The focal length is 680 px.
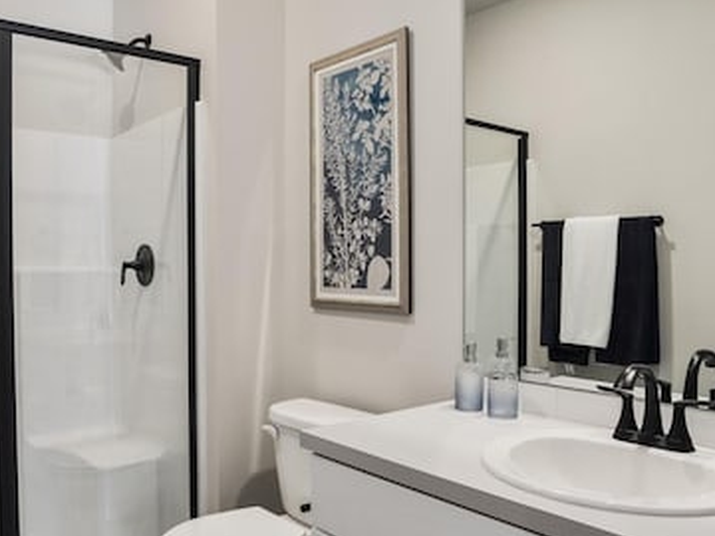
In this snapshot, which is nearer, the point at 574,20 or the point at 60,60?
the point at 574,20

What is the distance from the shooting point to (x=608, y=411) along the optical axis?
1541 millimetres

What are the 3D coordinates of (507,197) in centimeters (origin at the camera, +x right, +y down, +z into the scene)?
(37, -18, 172)

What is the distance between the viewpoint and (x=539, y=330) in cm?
168

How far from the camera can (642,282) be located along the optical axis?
149cm

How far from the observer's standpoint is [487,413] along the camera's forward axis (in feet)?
5.48

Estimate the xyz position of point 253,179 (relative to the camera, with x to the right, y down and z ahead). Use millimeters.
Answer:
(-369, -312, 2357)

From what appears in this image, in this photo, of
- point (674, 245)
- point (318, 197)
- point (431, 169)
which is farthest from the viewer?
point (318, 197)

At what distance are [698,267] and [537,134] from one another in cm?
47

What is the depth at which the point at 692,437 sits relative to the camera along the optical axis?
4.61 feet

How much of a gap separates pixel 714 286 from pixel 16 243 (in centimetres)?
189

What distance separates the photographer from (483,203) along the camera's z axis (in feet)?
5.82

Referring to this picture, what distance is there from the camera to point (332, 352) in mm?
2278

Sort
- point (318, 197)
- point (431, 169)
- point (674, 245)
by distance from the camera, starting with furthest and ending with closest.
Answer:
point (318, 197), point (431, 169), point (674, 245)

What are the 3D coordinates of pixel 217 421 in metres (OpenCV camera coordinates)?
(-0.47, 0.51, 2.31)

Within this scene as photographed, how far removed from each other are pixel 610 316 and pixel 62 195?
1690 mm

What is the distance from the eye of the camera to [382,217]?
204 centimetres

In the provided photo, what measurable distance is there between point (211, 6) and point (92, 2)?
101cm

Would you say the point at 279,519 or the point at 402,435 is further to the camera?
the point at 279,519

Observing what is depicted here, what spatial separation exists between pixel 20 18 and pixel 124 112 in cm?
91

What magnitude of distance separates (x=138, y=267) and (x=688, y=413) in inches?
67.7

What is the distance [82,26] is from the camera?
2902 millimetres

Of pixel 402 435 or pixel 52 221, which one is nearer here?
pixel 402 435
